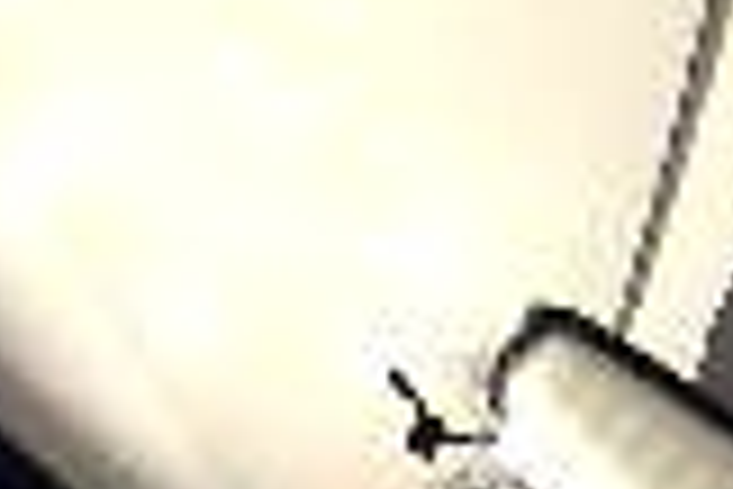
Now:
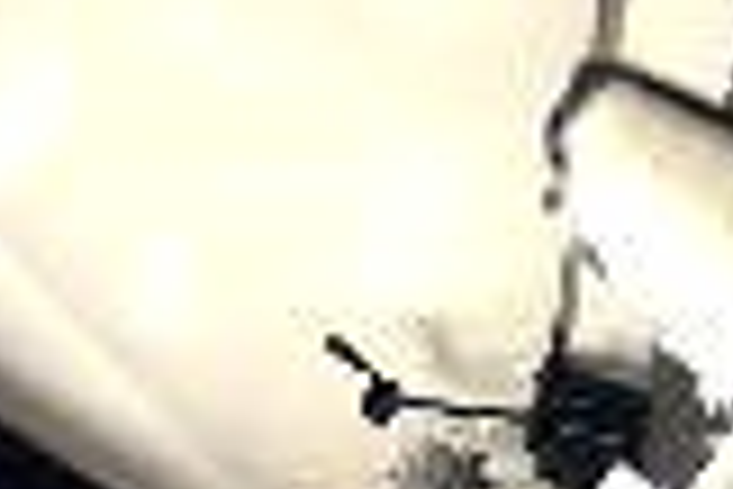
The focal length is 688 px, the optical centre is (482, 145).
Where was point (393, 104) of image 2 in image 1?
[493, 156]
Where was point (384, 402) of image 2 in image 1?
[428, 437]
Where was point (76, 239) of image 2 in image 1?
[148, 258]
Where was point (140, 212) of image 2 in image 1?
[222, 237]
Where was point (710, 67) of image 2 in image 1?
out of view
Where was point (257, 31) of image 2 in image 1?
[382, 83]
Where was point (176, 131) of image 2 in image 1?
[281, 164]
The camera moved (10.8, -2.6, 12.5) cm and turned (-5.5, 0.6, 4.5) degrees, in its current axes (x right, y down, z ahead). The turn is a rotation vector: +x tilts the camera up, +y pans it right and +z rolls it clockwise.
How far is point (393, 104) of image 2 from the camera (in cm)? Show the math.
In image 1: (493, 156)
Lens distortion: small
Corrected for the turn = (493, 156) rotated by (5.5, -0.6, -4.5) degrees = (484, 89)
Disparity in x = 484 − 393 = 91 px
Pixels from centre = 484 − 482 = 2 px
Depth = (focal length × move right − pixels from centre × move ahead) ÷ disparity = (688 × 10.8 − 2 × 12.5) ÷ 91 = (7430.4 − 25) ÷ 91 = 7405.4 ÷ 91 = 81.4 cm
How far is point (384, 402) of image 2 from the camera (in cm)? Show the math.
In image 1: (428, 437)
Lens distortion: too large to triangulate
Depth by eye ≈ 127.7 cm
